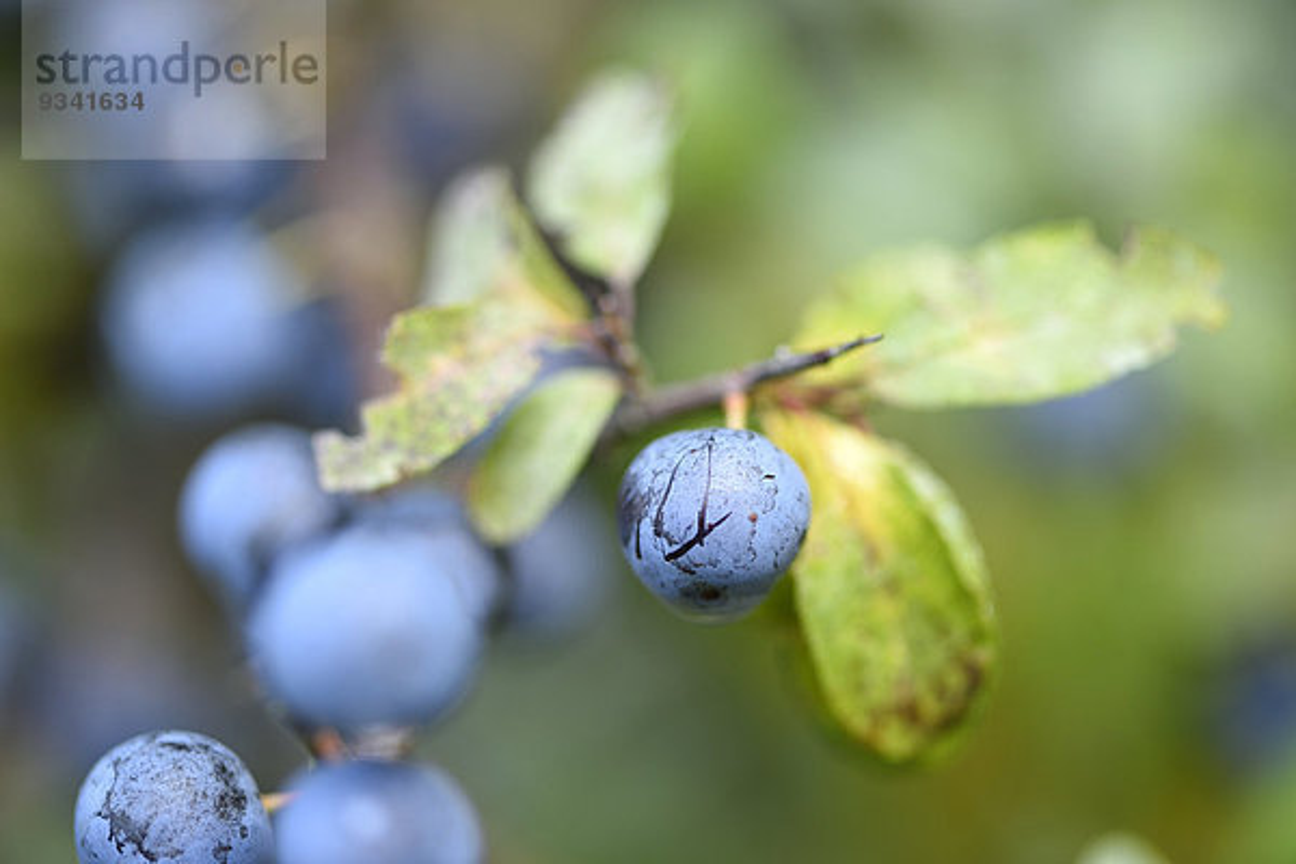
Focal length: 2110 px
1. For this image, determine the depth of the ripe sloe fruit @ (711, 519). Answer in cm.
~12.4 centimeters
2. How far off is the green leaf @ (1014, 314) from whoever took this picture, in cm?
~14.5 centimeters
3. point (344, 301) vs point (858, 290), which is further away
point (344, 301)
